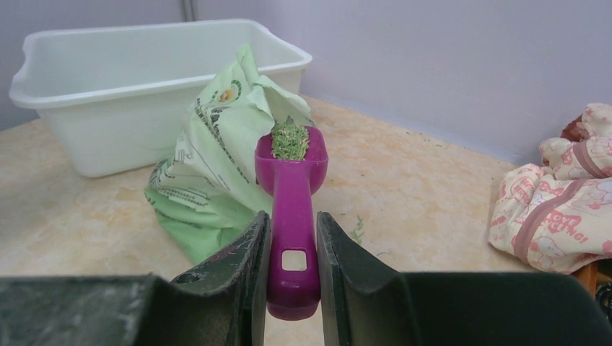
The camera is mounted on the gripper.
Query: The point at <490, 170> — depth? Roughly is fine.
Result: Somewhere near 57 cm.
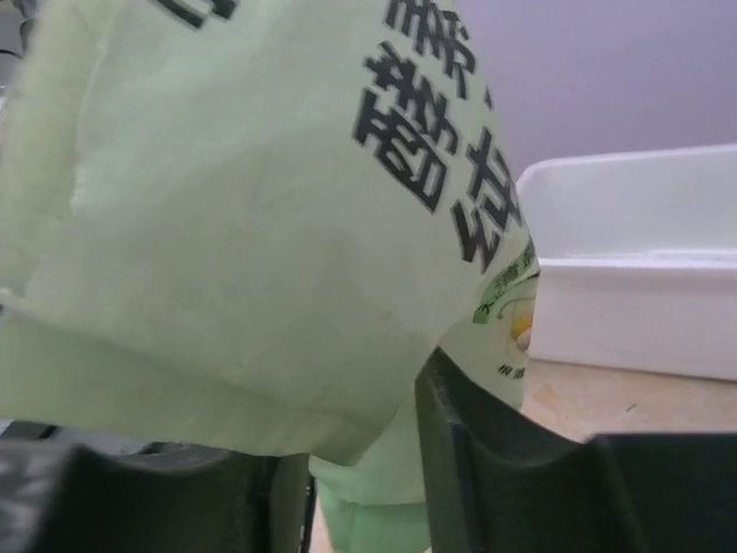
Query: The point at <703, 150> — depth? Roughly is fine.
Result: Somewhere near 61 cm.
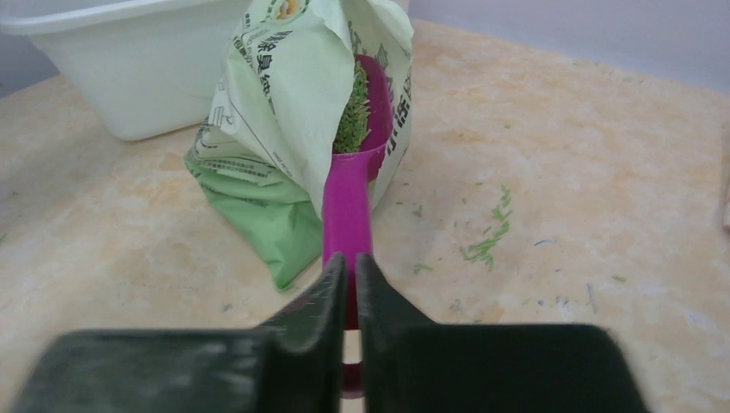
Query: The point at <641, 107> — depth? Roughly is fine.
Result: Somewhere near 43 cm.
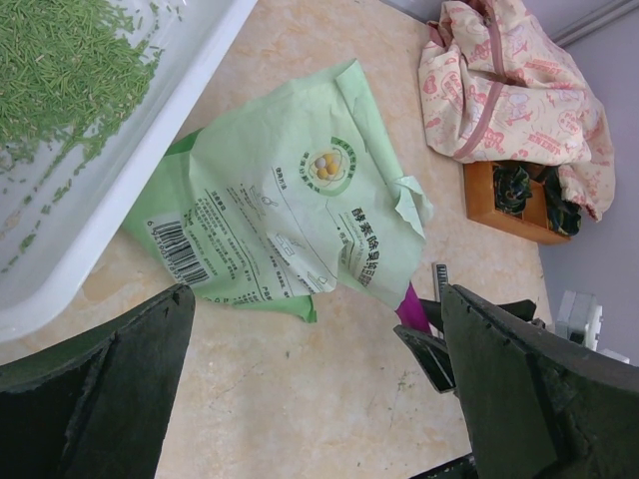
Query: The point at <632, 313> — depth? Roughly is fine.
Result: Somewhere near 78 cm.
